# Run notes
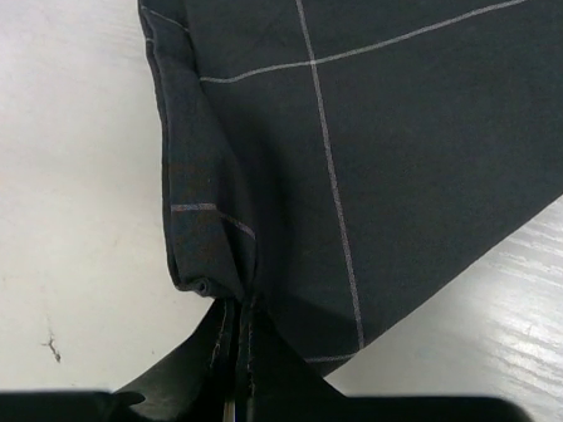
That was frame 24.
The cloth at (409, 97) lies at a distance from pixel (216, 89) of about 0.070 meters.
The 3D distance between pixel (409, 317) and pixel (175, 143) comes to 0.106 meters.
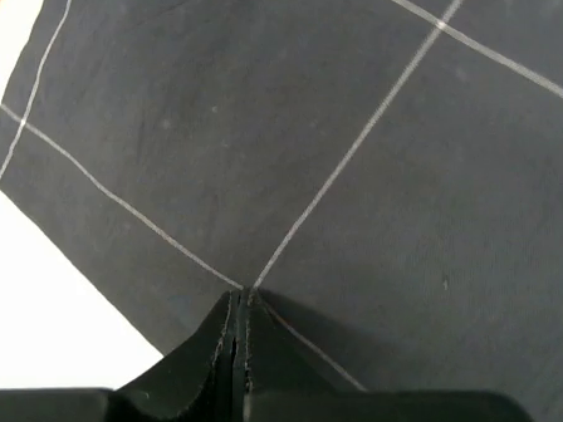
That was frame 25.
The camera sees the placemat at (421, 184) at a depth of 0.123 meters.
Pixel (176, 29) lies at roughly 0.142 meters from the camera.
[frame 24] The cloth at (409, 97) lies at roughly 0.168 meters from the camera.
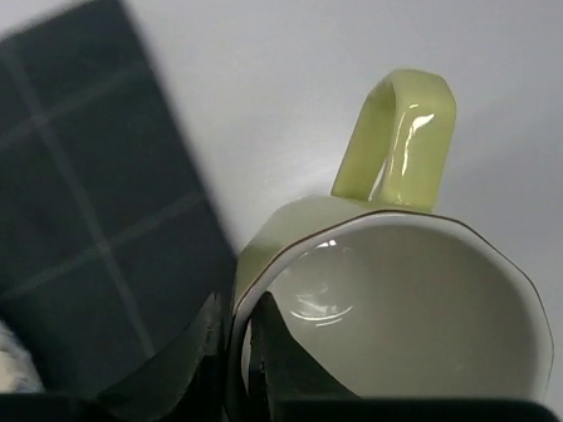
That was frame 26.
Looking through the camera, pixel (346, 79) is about 0.310 meters away.
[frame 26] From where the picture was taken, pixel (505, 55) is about 0.313 meters away.
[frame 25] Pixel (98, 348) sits 0.171 meters from the camera.
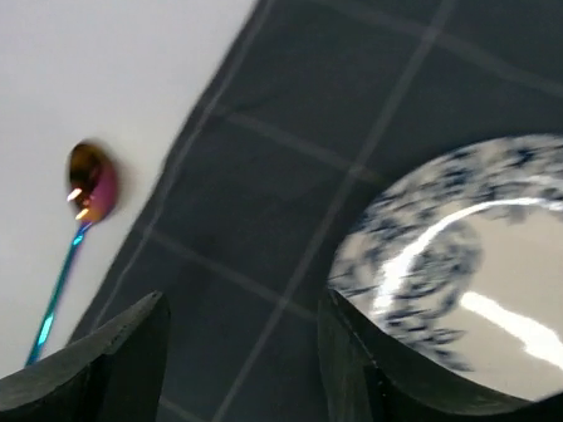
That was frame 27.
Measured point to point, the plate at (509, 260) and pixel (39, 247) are 0.290 meters apart.
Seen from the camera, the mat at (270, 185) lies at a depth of 0.298 meters.
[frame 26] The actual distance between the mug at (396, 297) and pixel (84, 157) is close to 0.209 meters.
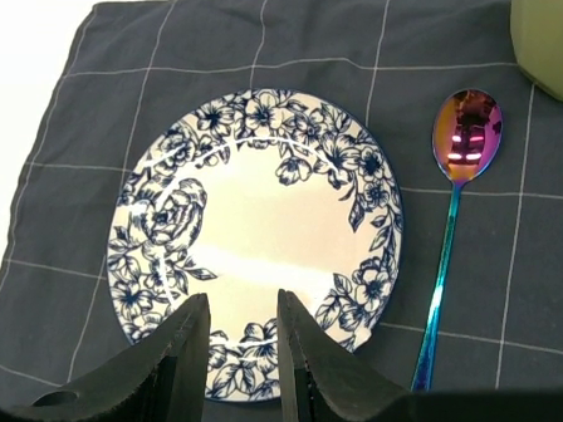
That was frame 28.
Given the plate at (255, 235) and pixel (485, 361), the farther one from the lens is the plate at (255, 235).
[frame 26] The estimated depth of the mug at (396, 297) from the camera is 0.184 meters.
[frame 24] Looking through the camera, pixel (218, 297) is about 0.141 meters away.
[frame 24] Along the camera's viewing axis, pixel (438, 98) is 0.165 meters out.
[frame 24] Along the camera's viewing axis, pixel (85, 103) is 0.221 meters out.
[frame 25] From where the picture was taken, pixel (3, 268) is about 0.183 meters away.
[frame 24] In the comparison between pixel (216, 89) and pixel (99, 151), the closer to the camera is pixel (216, 89).
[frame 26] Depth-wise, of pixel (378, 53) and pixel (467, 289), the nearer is pixel (467, 289).
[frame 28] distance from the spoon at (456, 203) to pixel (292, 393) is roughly 0.245 meters
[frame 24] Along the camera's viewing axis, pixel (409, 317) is 0.185 meters out.
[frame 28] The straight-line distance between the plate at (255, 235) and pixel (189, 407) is 0.239 meters.
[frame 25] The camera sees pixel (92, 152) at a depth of 0.157 meters.
